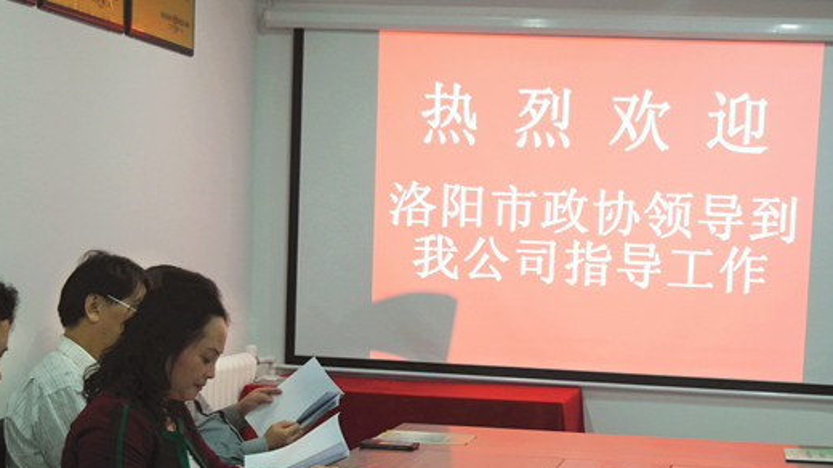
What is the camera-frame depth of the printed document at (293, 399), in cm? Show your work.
Edges: (258, 434), (330, 377)
Real span across the view ≈ 24.9 cm
Span in pixels = √((330 − 258)² + (434 − 377)²) = 92 px
Focal length ≈ 1640 px
Depth = focal length × real span / span in pixels = 1640 × 24.9 / 92 = 443.9 cm
